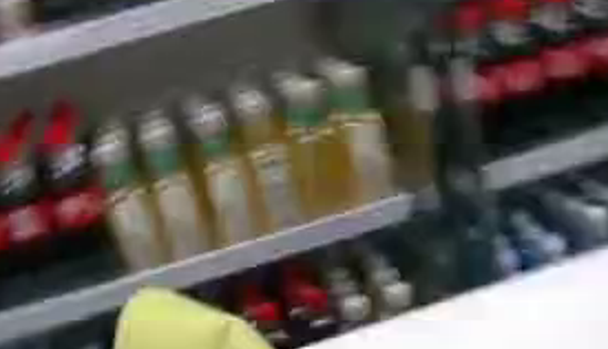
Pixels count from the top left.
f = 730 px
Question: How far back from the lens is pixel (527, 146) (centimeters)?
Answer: 116.9

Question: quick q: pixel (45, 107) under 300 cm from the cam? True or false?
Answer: true

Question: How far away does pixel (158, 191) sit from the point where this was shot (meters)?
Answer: 1.074

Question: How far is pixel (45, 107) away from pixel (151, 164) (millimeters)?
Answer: 321

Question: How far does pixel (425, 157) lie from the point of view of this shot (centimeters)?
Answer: 106.0

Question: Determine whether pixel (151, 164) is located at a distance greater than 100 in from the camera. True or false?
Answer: false

